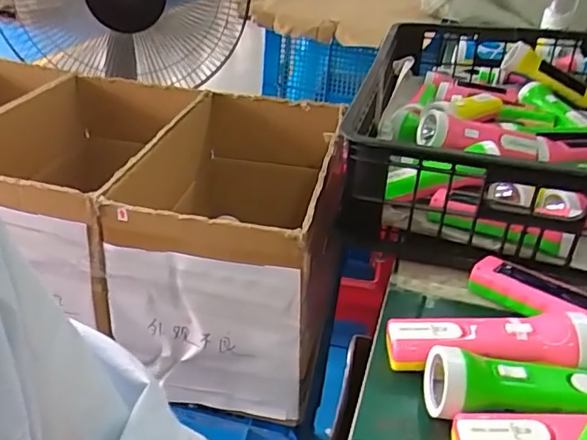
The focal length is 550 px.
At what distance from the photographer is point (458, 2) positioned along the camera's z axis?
1.436 meters

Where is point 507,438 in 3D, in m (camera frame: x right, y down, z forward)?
(0.146, 0.149, 0.383)

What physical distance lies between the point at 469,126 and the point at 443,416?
419 mm

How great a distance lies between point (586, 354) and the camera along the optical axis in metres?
0.452

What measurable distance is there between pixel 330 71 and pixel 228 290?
3.821 ft

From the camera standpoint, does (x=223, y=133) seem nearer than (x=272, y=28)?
Yes

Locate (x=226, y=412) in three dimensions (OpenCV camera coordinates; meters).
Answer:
(-0.079, 0.225, 0.640)

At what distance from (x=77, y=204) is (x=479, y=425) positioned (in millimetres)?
406

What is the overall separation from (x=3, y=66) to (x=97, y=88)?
0.170m

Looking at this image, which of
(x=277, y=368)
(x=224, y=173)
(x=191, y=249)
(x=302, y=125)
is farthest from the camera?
(x=224, y=173)

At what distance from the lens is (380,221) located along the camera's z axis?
610mm

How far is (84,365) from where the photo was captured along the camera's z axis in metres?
0.240

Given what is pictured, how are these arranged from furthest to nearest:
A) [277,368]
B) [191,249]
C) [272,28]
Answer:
[272,28] > [277,368] > [191,249]

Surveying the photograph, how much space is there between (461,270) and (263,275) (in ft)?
0.698

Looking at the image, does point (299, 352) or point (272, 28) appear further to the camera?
point (272, 28)

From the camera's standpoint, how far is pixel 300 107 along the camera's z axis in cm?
78.0

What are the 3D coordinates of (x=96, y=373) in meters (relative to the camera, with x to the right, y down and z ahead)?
(-0.089, 0.070, 0.246)

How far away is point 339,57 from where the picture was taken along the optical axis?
59.35 inches

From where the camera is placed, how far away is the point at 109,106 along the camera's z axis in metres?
0.852

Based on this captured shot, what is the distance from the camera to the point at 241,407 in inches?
24.75

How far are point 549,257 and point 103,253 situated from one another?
466 mm

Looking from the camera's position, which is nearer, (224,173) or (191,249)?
(191,249)

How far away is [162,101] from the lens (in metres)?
0.822
